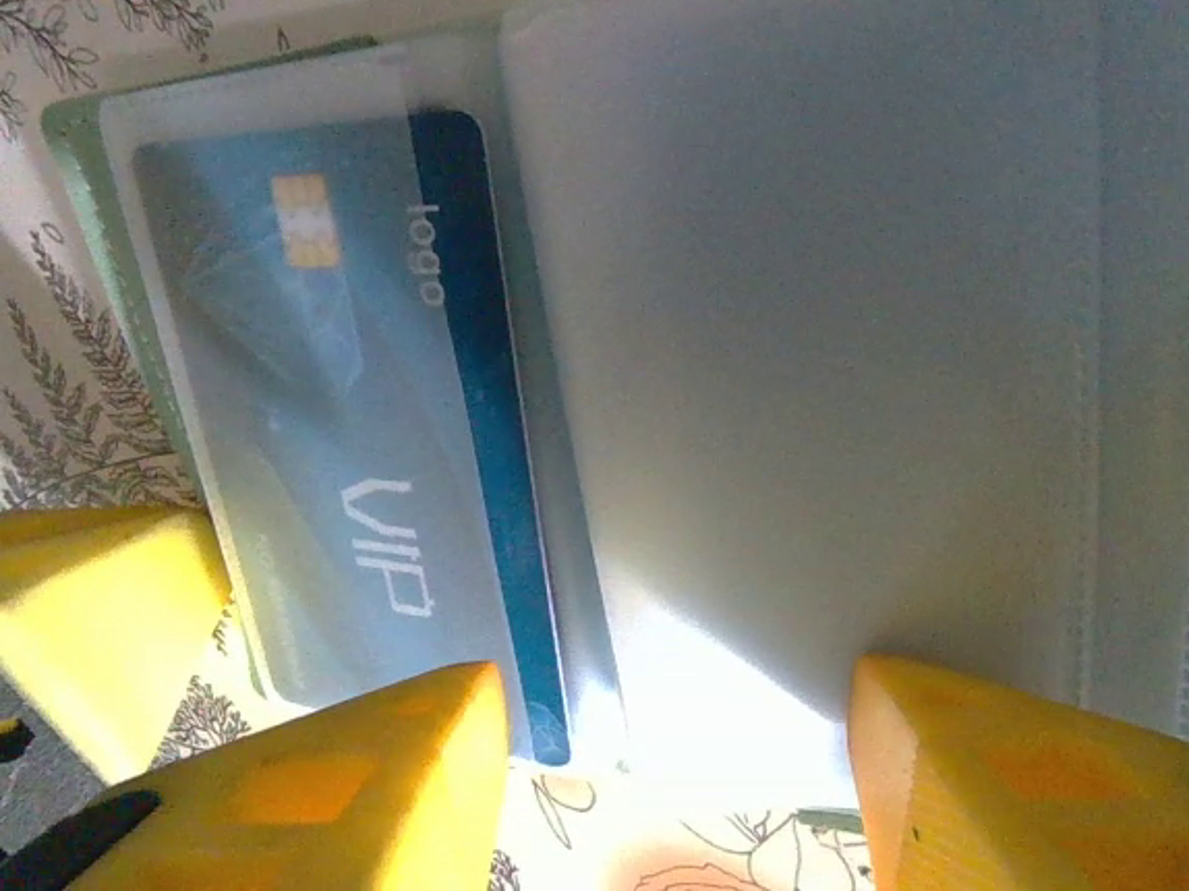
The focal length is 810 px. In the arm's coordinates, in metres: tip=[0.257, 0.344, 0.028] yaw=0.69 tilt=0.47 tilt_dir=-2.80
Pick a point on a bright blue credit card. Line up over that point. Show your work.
Bright blue credit card: at (353, 477)
Where the gripper would land: (694, 679)
Gap right in the picture ≈ -0.048 m
Gap up in the picture ≈ 0.020 m
Picture right, in the arm's axes = (cos(yaw), sin(yaw)) = (cos(0.69), sin(0.69)) = (0.771, 0.637)
Picture up, in the arm's axes = (-sin(yaw), cos(yaw)) = (-0.637, 0.771)
Move = gap right × picture right + gap up × picture up = -0.048 × (0.771, 0.637) + 0.020 × (-0.637, 0.771) = (-0.050, -0.015) m
Goal = tip + move = (0.257, 0.344) + (-0.050, -0.015) = (0.207, 0.329) m
Distance to move = √((-0.050)² + (-0.015)²) = 0.052 m
Lined up before the move (within 0.02 m)? 0.052 ≥ 0.02, so no
